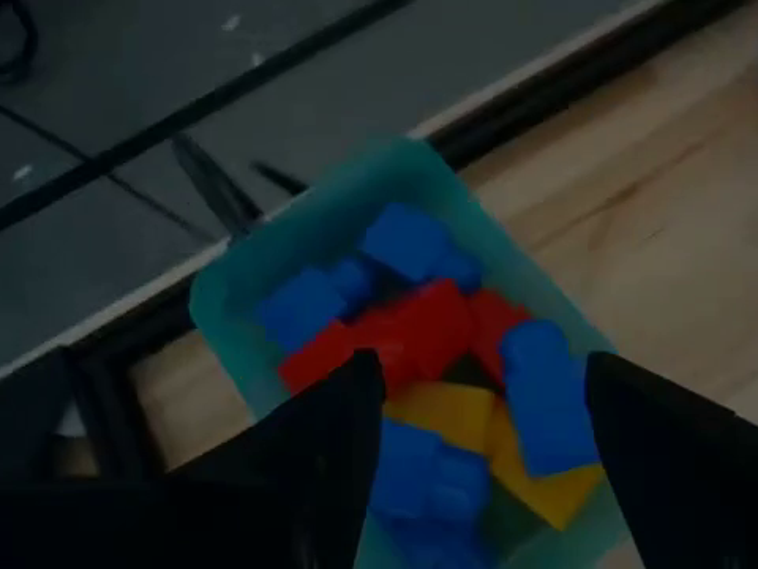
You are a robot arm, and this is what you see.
Prompt: If you're looking at the small blue block at (405, 242) in the image and want to look at the yellow block at (556, 495) next, which way do you shift your gaze, left or right?
Response: Right.

Prompt: If you trim the photo inward from its left edge, which gets cut off first, the small blue block at (405, 242) or the yellow block at (556, 495)?
Response: The small blue block.

